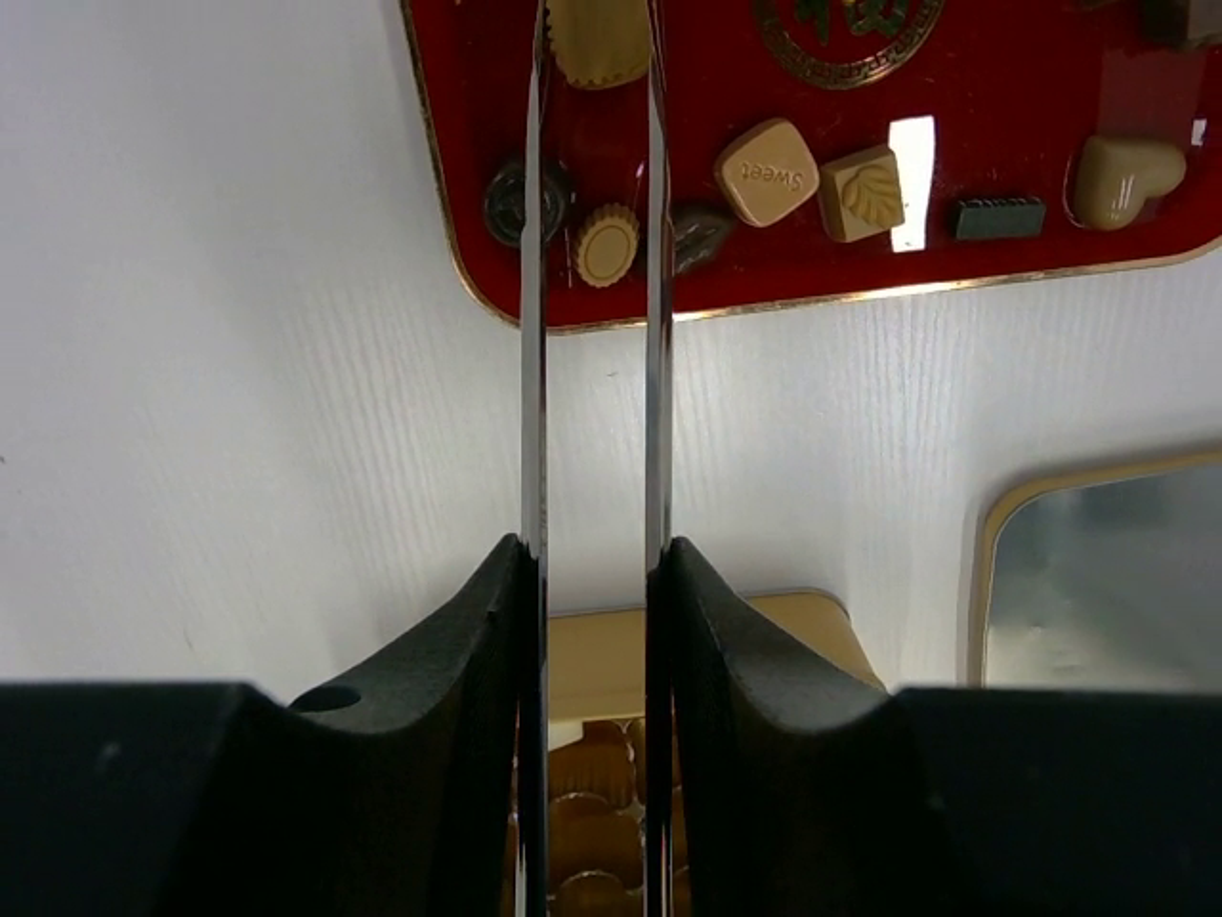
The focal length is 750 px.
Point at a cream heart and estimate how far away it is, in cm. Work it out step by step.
Location: (1121, 172)
Endpoints: (1077, 181), (1172, 189)
Size in the image = sqrt((1172 - 1077)^2 + (189 - 181)^2) = 95 px
Actual size ≈ 2.7 cm
Depth = focal length * actual size / size in the image = 750 * 2.7 / 95 = 21.3 cm
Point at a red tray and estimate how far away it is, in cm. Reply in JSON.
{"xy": [1016, 81], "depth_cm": 21.6}
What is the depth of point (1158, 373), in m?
0.26
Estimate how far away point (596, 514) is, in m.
0.28
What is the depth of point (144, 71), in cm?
21.3
